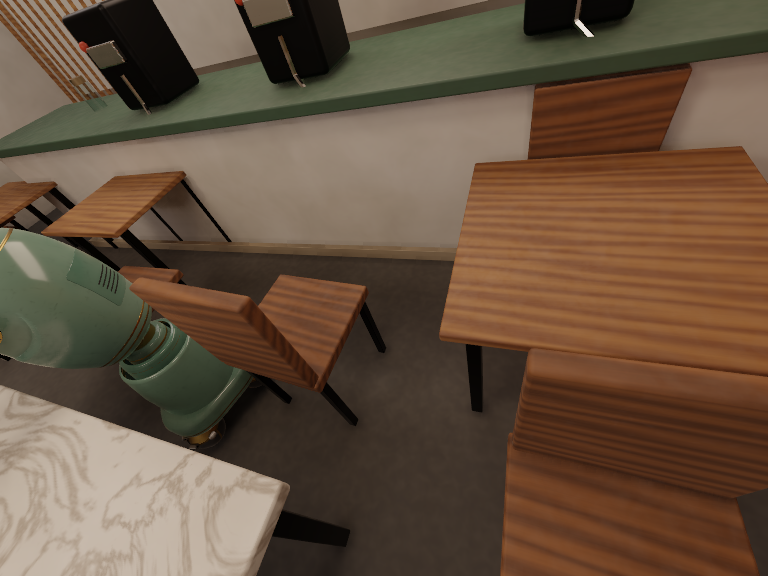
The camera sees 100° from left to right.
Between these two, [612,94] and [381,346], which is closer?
[612,94]

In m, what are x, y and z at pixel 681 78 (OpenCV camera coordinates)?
(0.923, -0.650, 1.009)

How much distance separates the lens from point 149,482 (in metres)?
0.76

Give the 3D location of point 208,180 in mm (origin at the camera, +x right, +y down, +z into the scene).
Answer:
(-1128, -691, 2089)

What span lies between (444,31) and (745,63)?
3.839 ft

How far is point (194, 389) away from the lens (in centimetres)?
135.2

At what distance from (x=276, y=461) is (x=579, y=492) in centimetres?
121.0

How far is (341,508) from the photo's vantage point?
128.2cm

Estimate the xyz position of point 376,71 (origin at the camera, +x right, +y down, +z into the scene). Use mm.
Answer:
(-34, -970, 1456)

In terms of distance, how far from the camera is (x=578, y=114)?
1.16m

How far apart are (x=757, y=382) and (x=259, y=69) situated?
2.54m

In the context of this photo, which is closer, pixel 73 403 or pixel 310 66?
pixel 310 66

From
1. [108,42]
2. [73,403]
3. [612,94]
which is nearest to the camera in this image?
[612,94]

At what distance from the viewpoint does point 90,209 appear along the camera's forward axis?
6.666 feet

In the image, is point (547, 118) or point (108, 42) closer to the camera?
point (547, 118)

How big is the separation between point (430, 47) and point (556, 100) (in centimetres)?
69.1

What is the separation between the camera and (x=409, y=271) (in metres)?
2.02

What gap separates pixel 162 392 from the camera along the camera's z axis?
129.1 centimetres

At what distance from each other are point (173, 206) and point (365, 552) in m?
2.49

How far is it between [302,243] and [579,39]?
1822 millimetres

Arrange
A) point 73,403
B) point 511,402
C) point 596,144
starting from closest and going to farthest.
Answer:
point 596,144 < point 511,402 < point 73,403

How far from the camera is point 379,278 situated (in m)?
2.04

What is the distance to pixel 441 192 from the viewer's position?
5.482 feet
